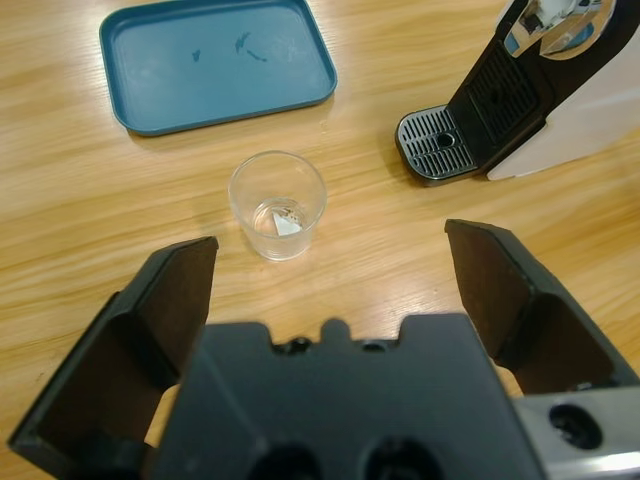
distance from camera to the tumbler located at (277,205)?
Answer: Approx. 304 millimeters
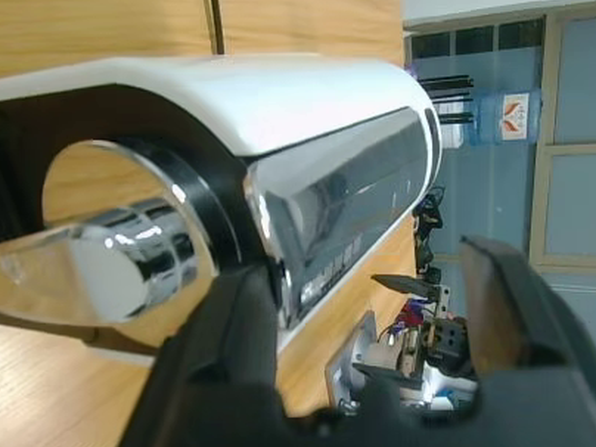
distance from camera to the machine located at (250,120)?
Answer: Approx. 127 millimeters
